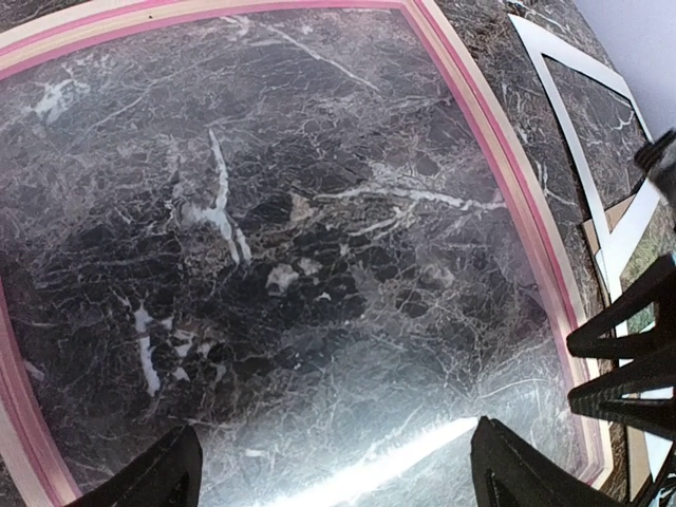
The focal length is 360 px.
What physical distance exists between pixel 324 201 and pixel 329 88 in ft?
0.238

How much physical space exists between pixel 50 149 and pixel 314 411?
184 millimetres

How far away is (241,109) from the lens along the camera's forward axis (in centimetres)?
17.7

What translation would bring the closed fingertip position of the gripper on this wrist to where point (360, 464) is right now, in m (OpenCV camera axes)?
(0.013, 0.050, 0.067)

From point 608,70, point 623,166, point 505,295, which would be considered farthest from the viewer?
point 608,70

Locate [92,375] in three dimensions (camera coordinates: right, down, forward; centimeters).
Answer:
(-10.3, 5.3, 12.9)

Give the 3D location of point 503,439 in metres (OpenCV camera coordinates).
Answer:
(0.043, 0.046, 0.075)

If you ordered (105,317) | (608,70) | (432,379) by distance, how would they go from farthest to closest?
(608,70), (432,379), (105,317)

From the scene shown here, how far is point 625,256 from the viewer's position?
269 millimetres

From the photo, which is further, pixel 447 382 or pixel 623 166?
pixel 623 166

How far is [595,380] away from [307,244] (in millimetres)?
158

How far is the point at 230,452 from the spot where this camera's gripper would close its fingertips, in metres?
0.076

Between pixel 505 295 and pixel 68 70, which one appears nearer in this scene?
pixel 68 70

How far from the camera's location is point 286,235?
0.172 meters

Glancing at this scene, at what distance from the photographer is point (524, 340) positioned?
0.208m

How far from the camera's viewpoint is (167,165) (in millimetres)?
159

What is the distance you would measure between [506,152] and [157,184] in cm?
21.1

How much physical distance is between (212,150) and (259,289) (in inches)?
2.84

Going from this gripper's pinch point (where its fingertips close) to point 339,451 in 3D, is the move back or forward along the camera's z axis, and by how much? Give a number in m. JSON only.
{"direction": "forward", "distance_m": 0.065}

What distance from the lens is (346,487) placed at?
15.4 cm

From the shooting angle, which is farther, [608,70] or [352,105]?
[608,70]

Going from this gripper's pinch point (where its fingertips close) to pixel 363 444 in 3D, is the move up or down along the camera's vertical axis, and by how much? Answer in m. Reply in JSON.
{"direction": "down", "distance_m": 0.039}

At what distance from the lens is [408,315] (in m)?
0.184

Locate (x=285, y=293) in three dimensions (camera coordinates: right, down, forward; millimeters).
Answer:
(-20, 18, 166)

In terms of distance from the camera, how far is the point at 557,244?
0.687ft

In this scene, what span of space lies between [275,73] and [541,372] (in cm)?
25.4

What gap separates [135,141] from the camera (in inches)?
6.14
